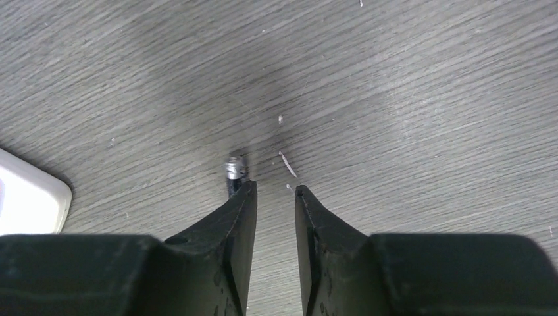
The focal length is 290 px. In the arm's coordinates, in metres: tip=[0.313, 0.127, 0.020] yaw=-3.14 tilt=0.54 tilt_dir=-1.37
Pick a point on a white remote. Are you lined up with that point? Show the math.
White remote: pixel (35, 195)
Going straight down, the gripper lands at: (276, 184)
Offset right in the image ≈ -0.131 m
Offset up in the image ≈ -0.007 m
Image right, in the arm's axes = (cos(yaw), sin(yaw)) = (cos(-3.14), sin(-3.14)) = (-1.000, -0.002)
Image up, in the arm's axes = (-sin(yaw), cos(yaw)) = (0.002, -1.000)
Move = offset right × image right + offset up × image up = -0.131 × (-1.000, -0.002) + (-0.007) × (0.002, -1.000) = (0.131, 0.007) m
Goal = tip + move = (0.313, 0.127) + (0.131, 0.007) = (0.444, 0.134) m
Distance to move = √(0.131² + 0.007²) = 0.131 m
Lined up (within 0.02 m)? 0.131 ≥ 0.02, so no
